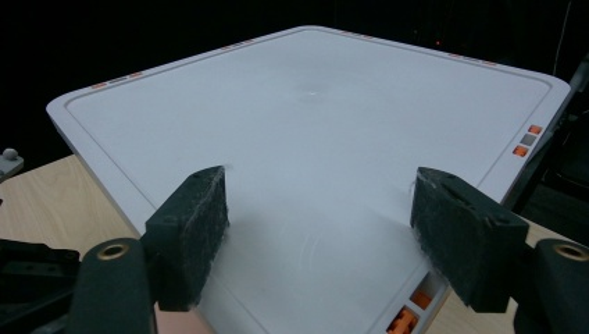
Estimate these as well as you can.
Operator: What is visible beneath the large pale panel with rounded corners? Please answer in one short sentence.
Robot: A light wood-coloured surface is visible beneath the panel.
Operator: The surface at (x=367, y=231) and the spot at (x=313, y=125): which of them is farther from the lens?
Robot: the spot at (x=313, y=125)
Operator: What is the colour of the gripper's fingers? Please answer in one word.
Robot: Black
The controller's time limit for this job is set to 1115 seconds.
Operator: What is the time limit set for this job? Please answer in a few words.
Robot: 1115 seconds
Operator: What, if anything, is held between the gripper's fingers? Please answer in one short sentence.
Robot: The gripper's fingers are open and are not holding anything between them.
